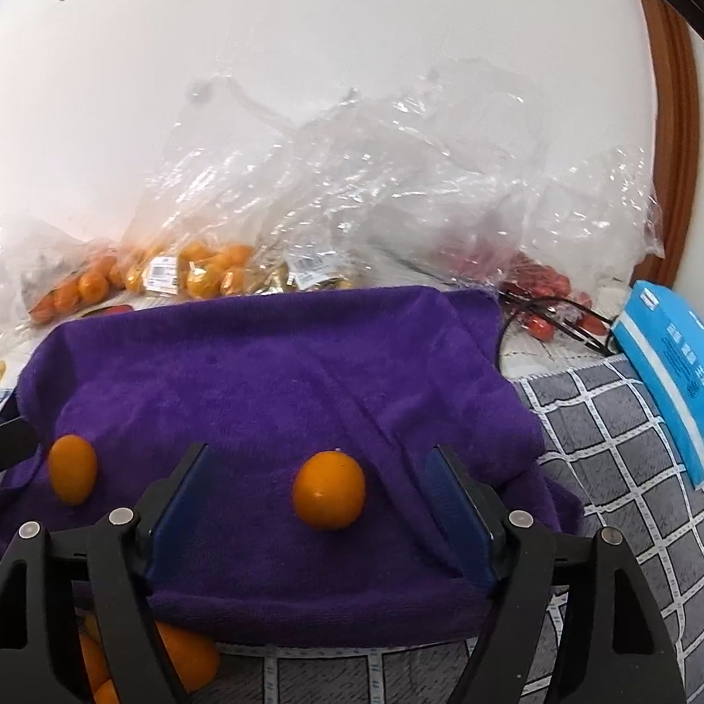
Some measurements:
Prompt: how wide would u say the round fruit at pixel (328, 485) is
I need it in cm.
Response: 3.1 cm

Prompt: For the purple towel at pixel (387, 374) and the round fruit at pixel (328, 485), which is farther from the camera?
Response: The purple towel

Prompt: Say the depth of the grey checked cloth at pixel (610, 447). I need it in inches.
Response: 6.0 in

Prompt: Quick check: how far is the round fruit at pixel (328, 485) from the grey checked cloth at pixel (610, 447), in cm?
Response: 17.7 cm

